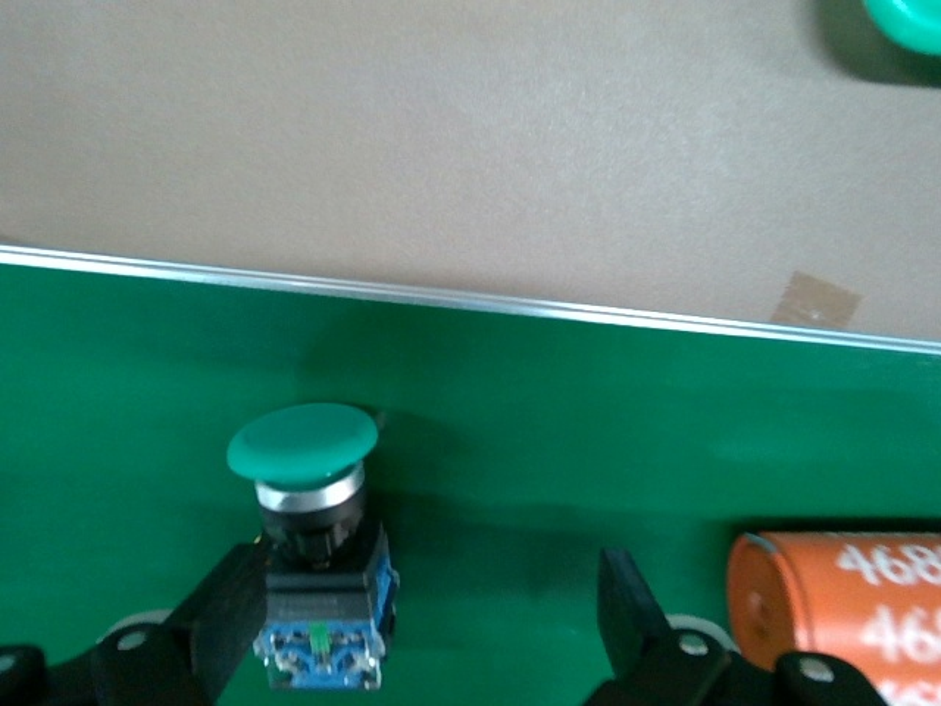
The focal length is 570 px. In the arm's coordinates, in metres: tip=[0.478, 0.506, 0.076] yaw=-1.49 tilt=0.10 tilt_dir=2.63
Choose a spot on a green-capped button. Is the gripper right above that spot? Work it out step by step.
Green-capped button: at (296, 447)
Where the gripper would land: (441, 539)
Offset right in the picture ≈ -0.036 m
Offset up in the picture ≈ 0.037 m
Picture right, in the arm's axes = (cos(yaw), sin(yaw)) = (cos(-1.49), sin(-1.49)) = (0.081, -0.997)
Picture up, in the arm's axes = (-sin(yaw), cos(yaw)) = (0.997, 0.081)
Move = offset right * picture right + offset up * picture up = -0.036 * (0.081, -0.997) + 0.037 * (0.997, 0.081) = (0.034, 0.039) m
Goal = tip + move = (0.478, 0.506) + (0.034, 0.039) = (0.512, 0.545) m
Distance to move = sqrt(0.034^2 + 0.039^2) = 0.052 m
Lined up (within 0.02 m)? 0.052 >= 0.02, so no
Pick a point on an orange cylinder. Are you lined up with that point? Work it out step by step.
Orange cylinder: at (850, 596)
Where the gripper would land: (441, 539)
Offset right in the picture ≈ 0.110 m
Offset up in the picture ≈ -0.001 m
Picture right, in the arm's axes = (cos(yaw), sin(yaw)) = (cos(-1.49), sin(-1.49)) = (0.081, -0.997)
Picture up, in the arm's axes = (-sin(yaw), cos(yaw)) = (0.997, 0.081)
Move = offset right * picture right + offset up * picture up = 0.110 * (0.081, -0.997) + (-0.001) * (0.997, 0.081) = (0.008, -0.110) m
Goal = tip + move = (0.478, 0.506) + (0.008, -0.110) = (0.486, 0.396) m
Distance to move = sqrt(0.008^2 + (-0.110)^2) = 0.110 m
Lined up (within 0.02 m)? 0.110 >= 0.02, so no
